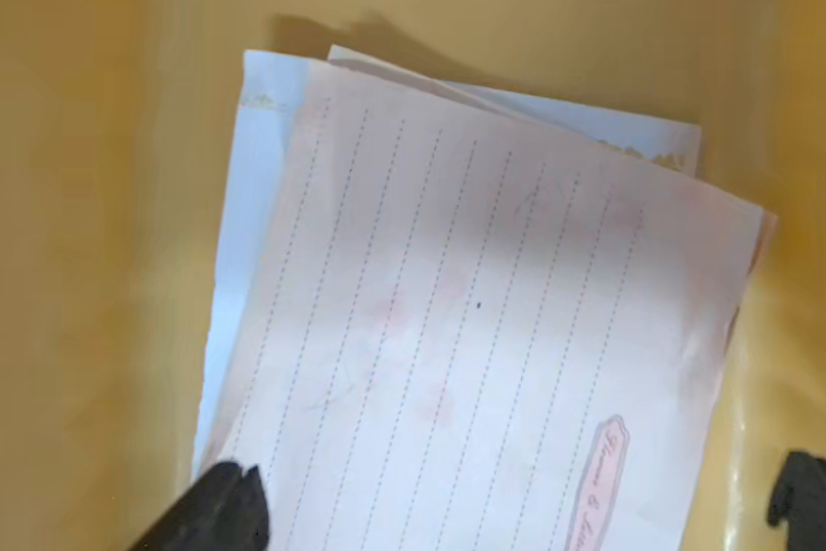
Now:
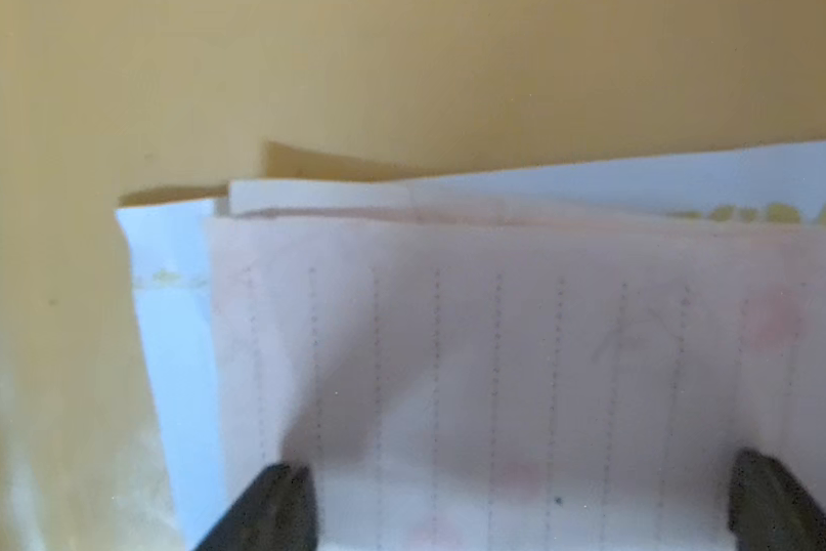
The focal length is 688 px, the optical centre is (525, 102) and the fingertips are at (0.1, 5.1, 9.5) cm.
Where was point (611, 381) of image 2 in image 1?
[524, 228]
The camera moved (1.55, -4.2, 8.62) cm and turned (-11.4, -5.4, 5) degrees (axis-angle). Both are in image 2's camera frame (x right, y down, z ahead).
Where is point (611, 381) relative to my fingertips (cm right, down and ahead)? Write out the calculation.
In image 1: (524, 228)
Lens distortion: small
Corrected for the turn = (524, 228) rotated by (11.4, 5.4, -5) degrees = (594, 87)
Disparity in y = 87 - 381 = -294 px
Pixels from centre = 87 - 102 = -15 px
Depth = (focal length * move down - pixels from centre * move ahead) / disparity = (688 * (-4.2) - (-15) * 8.62) / (-294) = (-2889.6 - (-129.3)) / (-294) = -2760.3 / (-294) = 9.4 cm
Right of the camera ≈ 1.2 cm
Down from the camera ≈ 3.5 cm
From the fingertips = (right, down, depth) - fingertips = (1.2, 3.5, 9.4) - (0.1, 5.1, 9.5) = (1.1, -1.6, -0.1) cm
Between the fingers? maybe
